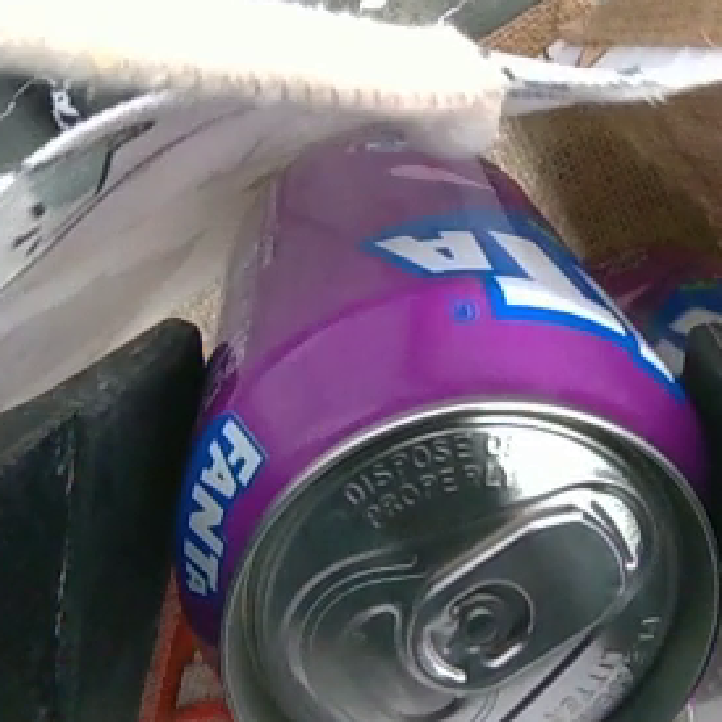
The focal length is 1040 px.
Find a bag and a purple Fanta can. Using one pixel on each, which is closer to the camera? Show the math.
Bag: pixel (106, 234), depth: about 15.1 cm
Purple Fanta can: pixel (445, 555), depth: about 10.5 cm
Depths: 10.5 < 15.1
Closer: purple Fanta can
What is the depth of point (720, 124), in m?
0.171
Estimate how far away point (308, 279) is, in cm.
12.8
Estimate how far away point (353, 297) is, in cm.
11.8
